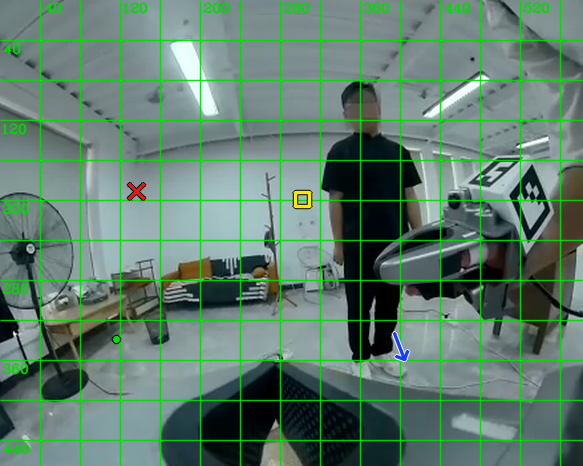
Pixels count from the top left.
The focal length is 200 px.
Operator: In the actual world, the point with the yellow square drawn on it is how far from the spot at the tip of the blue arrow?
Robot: Roughly 2.68 m
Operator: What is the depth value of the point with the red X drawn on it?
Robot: Roughly 2.90 m
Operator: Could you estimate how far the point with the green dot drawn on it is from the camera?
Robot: Roughly 1.51 m
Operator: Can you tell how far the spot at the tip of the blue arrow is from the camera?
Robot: Roughly 1.16 m
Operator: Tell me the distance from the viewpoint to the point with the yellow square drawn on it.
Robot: Roughly 3.35 m
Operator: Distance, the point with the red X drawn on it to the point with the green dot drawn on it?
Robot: Roughly 2.47 m
